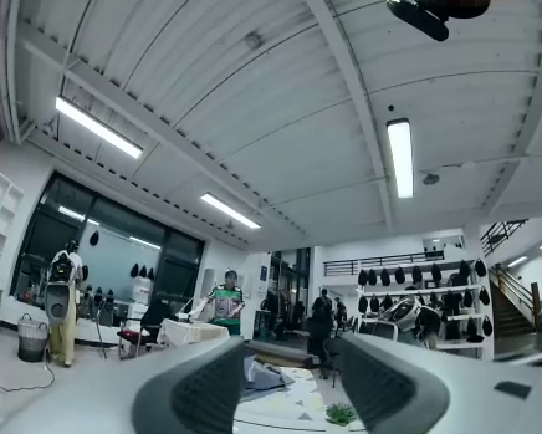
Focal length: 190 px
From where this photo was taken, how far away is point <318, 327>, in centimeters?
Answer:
approx. 280.4 centimeters
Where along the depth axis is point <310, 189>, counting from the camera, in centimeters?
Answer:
approx. 280.8 centimeters
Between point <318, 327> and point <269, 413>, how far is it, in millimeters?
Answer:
approx. 2714 millimeters
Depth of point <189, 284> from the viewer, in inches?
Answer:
approx. 157.9 inches
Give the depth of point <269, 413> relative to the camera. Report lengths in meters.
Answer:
approx. 0.493 meters
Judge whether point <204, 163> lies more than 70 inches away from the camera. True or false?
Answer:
true
